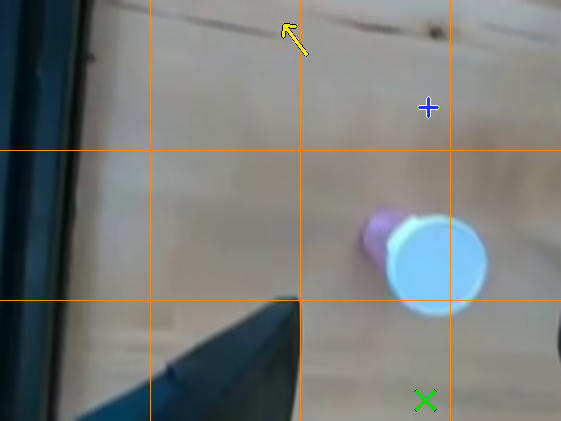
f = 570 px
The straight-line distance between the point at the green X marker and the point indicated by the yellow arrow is 151 millimetres.
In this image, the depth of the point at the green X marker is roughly 216 millimetres.
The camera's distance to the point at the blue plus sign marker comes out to 207 millimetres.
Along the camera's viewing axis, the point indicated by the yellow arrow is 204 millimetres out.
